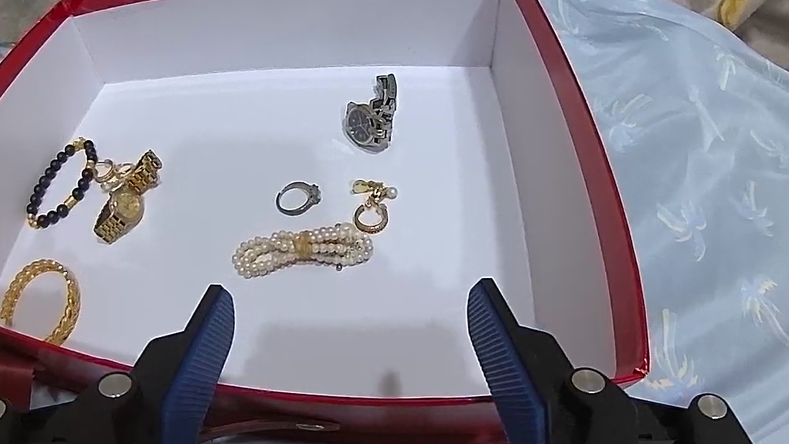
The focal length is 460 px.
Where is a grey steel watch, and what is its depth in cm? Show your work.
Position in the image: (372, 121)
Endpoints: (346, 107), (394, 115)
Size in pixels = sqrt((394 - 346)^2 + (115 - 107)^2) = 49 px
Physical size: about 3.1 cm
Depth = focal length * physical size / size in pixels = 460 * 3.1 / 49 = 29.1 cm
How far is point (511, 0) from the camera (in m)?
0.244
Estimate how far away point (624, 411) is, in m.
0.062
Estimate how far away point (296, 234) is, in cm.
22.9
